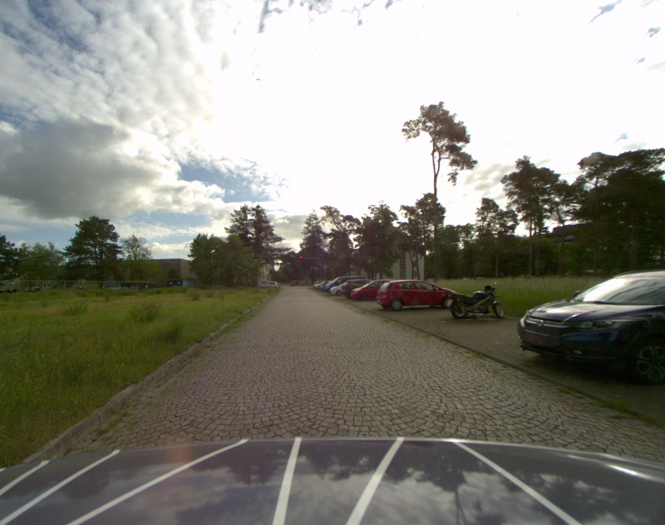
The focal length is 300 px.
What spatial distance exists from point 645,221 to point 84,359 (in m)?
74.8

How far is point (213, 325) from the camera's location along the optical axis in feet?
32.4

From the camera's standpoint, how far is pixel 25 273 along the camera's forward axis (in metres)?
69.7

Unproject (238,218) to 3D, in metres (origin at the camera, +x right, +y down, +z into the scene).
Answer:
(-22.67, -10.41, 70.86)

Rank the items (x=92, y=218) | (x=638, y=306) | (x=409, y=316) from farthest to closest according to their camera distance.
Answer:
(x=92, y=218), (x=409, y=316), (x=638, y=306)

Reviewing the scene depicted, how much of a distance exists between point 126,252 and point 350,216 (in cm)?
5530

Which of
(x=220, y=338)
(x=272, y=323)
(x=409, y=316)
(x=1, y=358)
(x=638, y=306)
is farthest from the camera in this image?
(x=409, y=316)

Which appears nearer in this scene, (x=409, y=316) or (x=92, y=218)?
(x=409, y=316)

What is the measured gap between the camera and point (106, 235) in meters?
70.6

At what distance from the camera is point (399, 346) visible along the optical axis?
7.40 m

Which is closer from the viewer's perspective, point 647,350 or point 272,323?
point 647,350

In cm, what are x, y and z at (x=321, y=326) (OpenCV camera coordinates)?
(-42, 222, 1038)

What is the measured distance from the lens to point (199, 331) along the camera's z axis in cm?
852

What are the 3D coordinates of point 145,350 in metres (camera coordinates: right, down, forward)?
(-3.97, 1.86, 5.87)

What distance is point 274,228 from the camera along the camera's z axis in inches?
3078

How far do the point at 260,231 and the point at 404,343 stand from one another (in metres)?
68.4

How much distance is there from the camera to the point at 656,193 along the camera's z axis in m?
43.5

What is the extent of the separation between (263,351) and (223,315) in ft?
20.3

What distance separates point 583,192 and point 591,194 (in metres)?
2.42

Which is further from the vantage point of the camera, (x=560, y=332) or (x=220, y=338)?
(x=220, y=338)

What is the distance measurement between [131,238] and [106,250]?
6320 millimetres

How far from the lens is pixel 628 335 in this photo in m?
4.55

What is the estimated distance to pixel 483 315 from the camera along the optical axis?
1125cm
